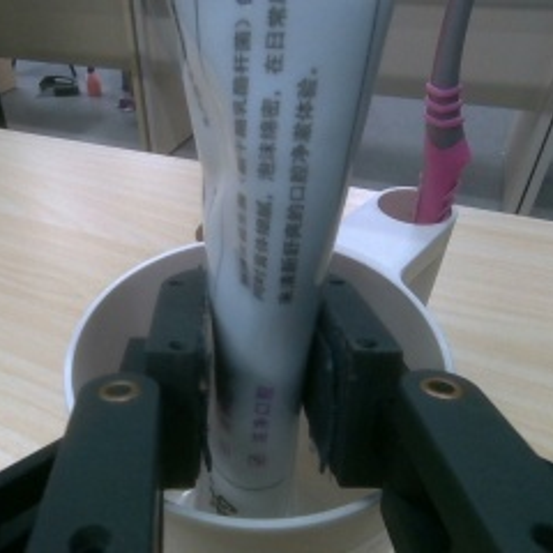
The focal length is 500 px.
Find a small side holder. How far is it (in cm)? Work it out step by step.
Location: (399, 247)
Endpoints: (355, 212), (440, 257)
Span in the image = √((440 - 355)² + (257 - 212)²) = 96 px
Actual span ≈ 2.5 cm
Distance from the camera = focal length · actual span / span in the image = 500 · 2.5 / 96 = 13.0 cm
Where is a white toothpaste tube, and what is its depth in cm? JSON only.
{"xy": [279, 54], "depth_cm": 5.5}
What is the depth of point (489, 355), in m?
0.214
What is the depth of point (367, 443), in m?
0.076
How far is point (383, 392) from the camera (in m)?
0.073
